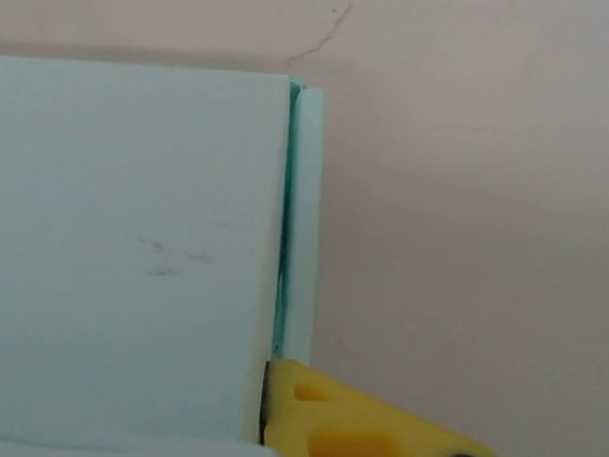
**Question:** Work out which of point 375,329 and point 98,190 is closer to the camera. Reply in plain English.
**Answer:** I'd say point 98,190.

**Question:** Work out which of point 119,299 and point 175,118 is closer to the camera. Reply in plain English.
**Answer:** I'd say point 119,299.

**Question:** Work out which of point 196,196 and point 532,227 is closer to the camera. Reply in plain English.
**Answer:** I'd say point 196,196.

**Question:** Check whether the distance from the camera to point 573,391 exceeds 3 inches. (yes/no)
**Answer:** yes

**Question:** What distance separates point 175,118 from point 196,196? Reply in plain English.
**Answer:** ~1.0 inches

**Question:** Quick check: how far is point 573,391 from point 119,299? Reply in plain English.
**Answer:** Roughly 4.8 inches in a straight line.

